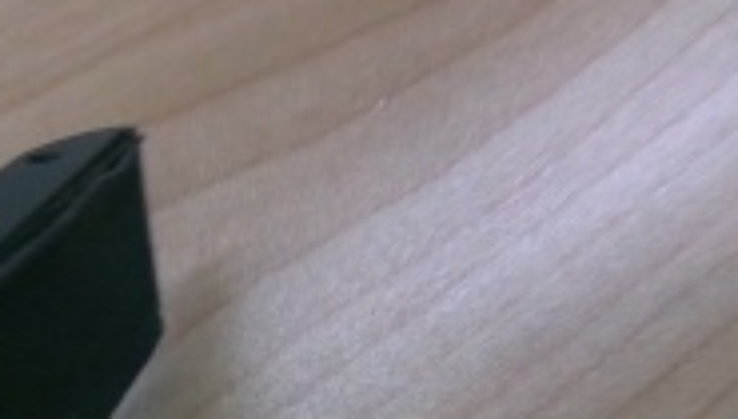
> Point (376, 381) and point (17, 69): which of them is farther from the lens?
point (17, 69)
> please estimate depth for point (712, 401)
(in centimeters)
10.4 centimeters
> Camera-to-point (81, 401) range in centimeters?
8.3 centimeters
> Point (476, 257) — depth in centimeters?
11.3 centimeters
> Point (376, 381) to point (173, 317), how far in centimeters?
2.7 centimeters
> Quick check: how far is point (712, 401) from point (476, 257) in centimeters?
3.5 centimeters
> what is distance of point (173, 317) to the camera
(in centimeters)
11.4 centimeters
